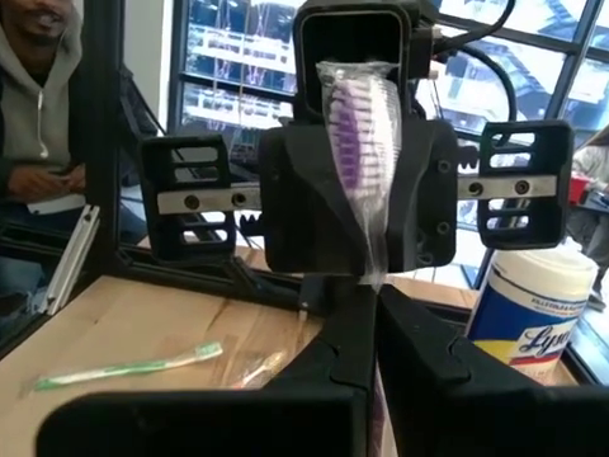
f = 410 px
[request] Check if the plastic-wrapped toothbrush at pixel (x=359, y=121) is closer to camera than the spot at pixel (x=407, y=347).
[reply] no
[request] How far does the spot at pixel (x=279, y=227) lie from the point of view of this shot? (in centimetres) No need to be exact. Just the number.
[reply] 16
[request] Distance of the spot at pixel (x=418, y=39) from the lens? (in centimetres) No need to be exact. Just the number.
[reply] 17
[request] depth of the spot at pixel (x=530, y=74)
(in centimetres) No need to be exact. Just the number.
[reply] 299
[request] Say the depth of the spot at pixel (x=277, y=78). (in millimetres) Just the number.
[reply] 3271
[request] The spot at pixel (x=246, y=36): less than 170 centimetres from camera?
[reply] no
